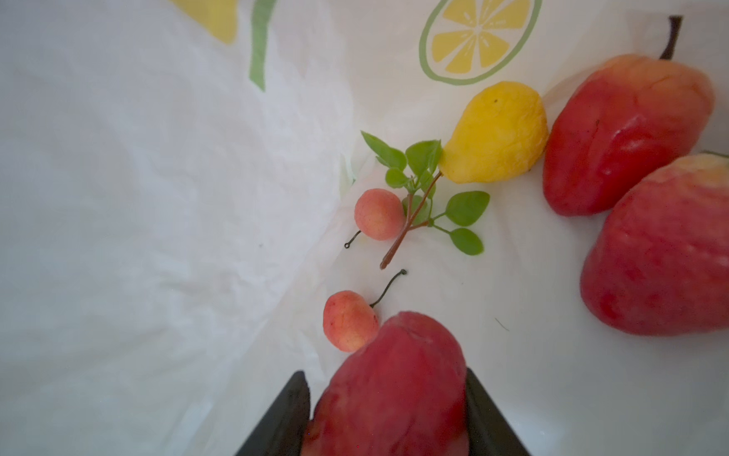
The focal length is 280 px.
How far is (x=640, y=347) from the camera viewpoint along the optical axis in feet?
0.390

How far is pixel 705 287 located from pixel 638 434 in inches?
2.68

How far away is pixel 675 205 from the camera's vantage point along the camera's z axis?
0.092 metres

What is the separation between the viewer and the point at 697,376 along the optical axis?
10.6 centimetres

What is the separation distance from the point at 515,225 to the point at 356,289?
0.442 feet

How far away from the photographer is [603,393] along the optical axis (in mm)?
123

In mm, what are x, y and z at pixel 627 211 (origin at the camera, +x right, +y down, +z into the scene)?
(104, -6, 104)

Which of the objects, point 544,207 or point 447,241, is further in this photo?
point 447,241

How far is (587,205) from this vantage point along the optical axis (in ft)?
0.438

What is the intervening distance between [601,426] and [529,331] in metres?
0.045

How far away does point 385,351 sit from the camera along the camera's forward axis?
0.081 m

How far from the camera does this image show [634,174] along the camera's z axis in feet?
0.380

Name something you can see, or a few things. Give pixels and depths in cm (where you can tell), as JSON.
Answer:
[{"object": "lemon", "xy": [497, 133], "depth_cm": 15.4}, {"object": "small peach", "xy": [348, 320], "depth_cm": 20.1}, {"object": "red strawberry", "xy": [390, 428], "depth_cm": 6.4}, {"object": "green sprig", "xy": [422, 190]}]

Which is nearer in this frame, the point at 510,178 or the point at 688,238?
the point at 688,238

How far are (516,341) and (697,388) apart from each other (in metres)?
0.068

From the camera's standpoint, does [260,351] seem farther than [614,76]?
Yes

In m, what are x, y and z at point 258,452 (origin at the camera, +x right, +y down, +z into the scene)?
(-0.021, 0.042, 0.058)

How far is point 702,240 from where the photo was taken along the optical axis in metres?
0.086
